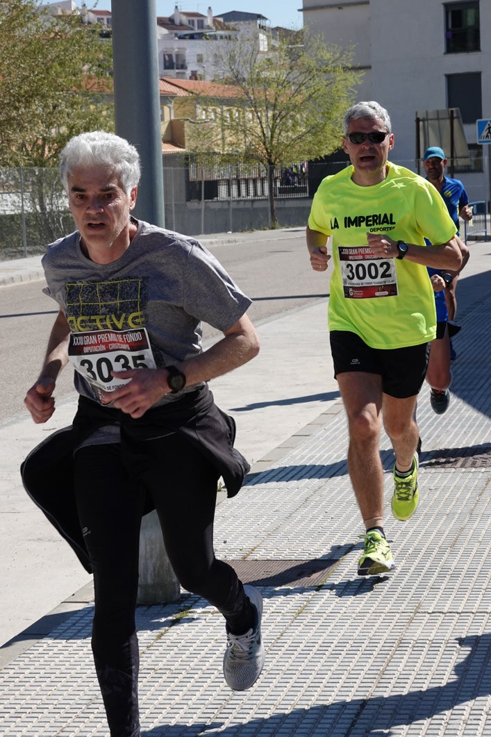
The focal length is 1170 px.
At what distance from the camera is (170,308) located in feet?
11.1

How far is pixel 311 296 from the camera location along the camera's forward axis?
60.0 feet

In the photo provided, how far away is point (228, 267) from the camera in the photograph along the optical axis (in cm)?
2484

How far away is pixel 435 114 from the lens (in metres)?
27.3

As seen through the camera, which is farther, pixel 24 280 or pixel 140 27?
pixel 24 280

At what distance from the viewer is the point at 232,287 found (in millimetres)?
3412

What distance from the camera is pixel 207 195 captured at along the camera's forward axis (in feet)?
142

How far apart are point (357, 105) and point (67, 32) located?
1249 inches

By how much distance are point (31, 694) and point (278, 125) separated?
154 feet

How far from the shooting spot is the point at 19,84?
28535 mm

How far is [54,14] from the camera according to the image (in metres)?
34.9

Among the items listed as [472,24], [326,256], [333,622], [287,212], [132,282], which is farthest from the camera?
[472,24]

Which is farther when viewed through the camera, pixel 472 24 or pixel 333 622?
pixel 472 24

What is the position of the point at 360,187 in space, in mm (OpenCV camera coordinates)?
(520, -818, 5293)

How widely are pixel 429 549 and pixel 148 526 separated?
1.36m

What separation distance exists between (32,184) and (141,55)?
25.3 m

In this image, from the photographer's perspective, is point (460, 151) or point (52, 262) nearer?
point (52, 262)

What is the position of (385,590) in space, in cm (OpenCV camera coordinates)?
(57, 90, 475)

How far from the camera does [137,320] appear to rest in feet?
10.9

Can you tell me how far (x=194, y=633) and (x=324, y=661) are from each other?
0.59 meters

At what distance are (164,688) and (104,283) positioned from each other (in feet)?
4.62

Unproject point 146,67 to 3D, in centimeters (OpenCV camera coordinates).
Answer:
(-40, -123, 477)

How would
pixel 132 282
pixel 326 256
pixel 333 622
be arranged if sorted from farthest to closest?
pixel 326 256, pixel 333 622, pixel 132 282
